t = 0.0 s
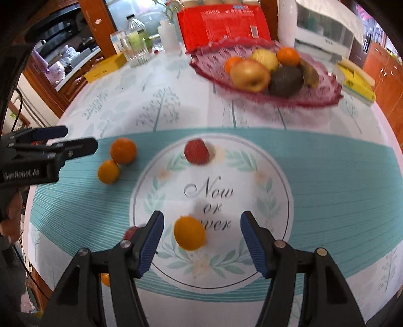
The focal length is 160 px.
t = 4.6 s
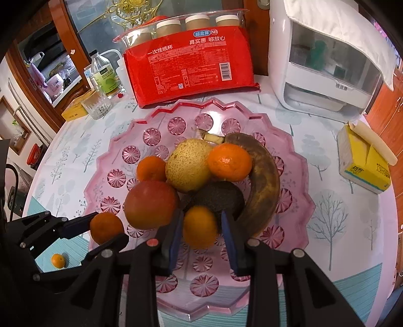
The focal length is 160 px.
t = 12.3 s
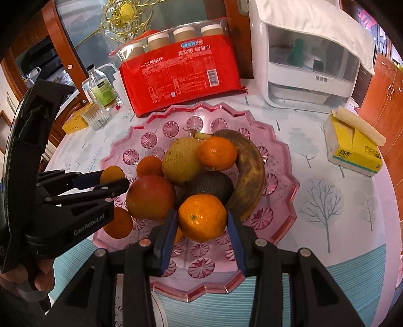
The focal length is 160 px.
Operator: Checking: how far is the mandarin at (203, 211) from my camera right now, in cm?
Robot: About 10.9 cm.
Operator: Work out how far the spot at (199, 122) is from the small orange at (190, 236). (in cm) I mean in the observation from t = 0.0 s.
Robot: Looks like 16.9 cm.
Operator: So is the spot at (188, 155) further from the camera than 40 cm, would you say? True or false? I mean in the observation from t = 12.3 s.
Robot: false
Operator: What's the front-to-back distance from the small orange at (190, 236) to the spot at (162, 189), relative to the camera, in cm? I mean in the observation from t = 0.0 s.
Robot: It's 5.4 cm farther away.
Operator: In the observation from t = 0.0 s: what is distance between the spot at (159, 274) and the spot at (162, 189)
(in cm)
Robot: Roughly 10.8 cm.
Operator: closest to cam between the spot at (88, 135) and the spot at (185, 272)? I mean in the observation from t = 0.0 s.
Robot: The spot at (185, 272).
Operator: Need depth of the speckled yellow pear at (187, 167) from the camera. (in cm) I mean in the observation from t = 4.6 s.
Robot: The camera is 16.8 cm from the speckled yellow pear at (187, 167).
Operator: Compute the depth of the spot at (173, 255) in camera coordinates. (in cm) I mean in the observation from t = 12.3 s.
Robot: Depth: 16.4 cm.
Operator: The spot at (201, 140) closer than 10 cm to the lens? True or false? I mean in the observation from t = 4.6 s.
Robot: false
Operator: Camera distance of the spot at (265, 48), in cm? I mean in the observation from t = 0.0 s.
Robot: 25.3 cm from the camera.
